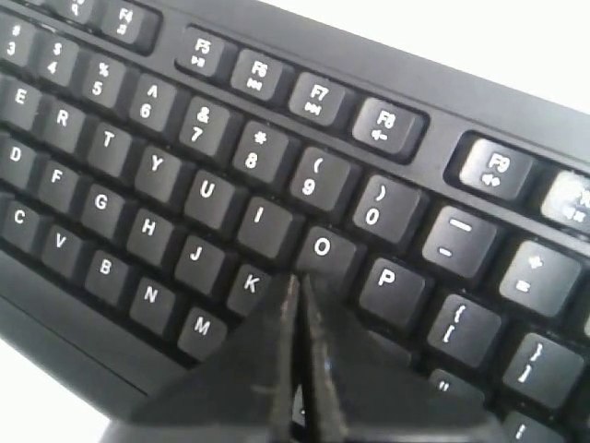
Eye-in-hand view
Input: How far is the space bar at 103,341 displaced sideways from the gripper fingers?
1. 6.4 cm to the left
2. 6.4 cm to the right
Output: 1.
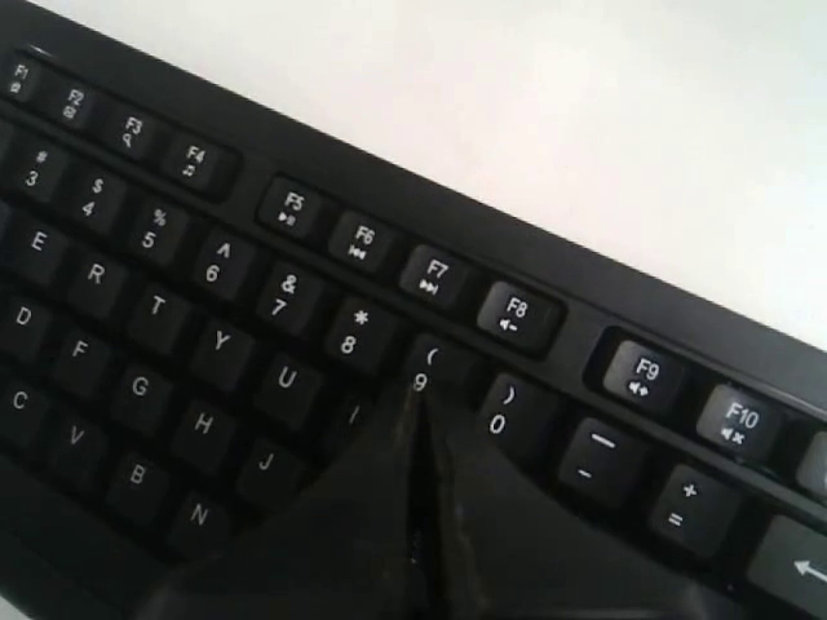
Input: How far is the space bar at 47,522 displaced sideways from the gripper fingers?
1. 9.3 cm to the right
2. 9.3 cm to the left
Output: 2.
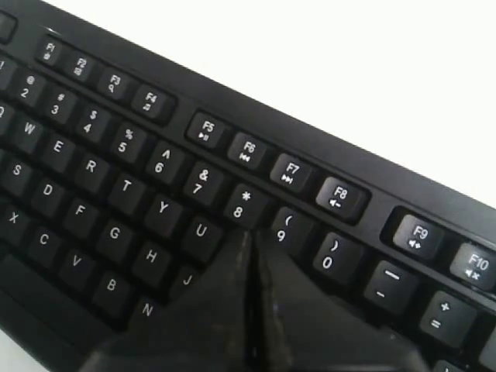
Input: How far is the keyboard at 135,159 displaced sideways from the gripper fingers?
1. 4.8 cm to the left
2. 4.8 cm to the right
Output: 1.
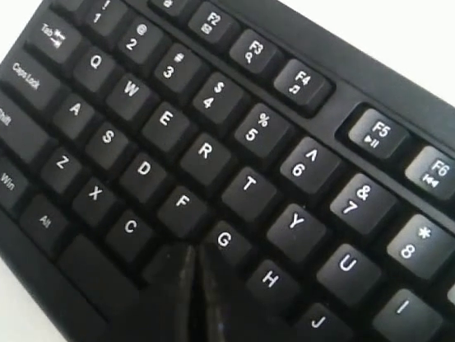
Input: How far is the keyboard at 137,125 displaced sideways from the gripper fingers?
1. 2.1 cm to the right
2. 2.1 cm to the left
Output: 2.
